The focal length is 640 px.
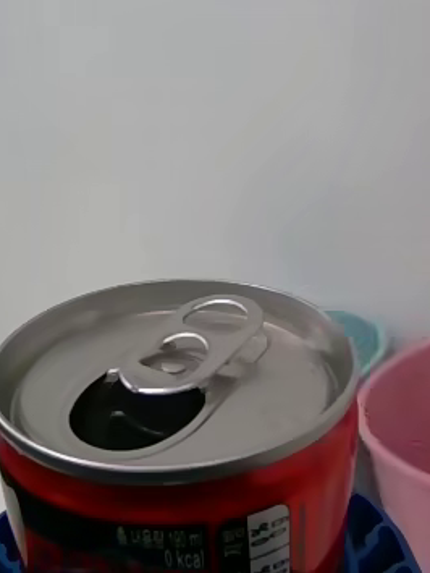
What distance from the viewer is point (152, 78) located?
0.494 metres

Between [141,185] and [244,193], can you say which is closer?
[244,193]

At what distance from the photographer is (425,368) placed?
347 millimetres

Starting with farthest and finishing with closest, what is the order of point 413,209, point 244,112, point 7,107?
point 7,107 → point 244,112 → point 413,209

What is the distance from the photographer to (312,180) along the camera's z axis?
42.9 cm

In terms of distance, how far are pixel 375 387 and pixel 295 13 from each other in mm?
232

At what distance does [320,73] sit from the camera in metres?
0.397

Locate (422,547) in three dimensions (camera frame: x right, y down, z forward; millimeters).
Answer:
(85, 107, 262)

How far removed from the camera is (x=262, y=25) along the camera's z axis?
0.412 metres

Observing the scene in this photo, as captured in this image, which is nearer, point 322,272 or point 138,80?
point 322,272

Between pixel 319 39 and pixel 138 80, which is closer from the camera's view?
pixel 319 39

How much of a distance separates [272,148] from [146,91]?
12.8 cm

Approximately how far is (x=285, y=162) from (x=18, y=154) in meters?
0.347

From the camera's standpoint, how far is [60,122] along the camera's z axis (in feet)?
1.954

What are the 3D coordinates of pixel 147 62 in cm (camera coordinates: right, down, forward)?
(-5.2, -17.4, 49.2)

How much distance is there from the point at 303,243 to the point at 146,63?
189mm

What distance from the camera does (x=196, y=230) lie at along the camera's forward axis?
1.708 feet

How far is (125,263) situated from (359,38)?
0.311m

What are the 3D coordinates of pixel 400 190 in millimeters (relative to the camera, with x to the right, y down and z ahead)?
(111, -58, 389)

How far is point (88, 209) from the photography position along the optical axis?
614mm

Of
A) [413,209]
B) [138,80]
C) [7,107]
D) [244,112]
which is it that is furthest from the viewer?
[7,107]

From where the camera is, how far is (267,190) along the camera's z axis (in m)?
0.457

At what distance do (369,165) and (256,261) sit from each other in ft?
0.410
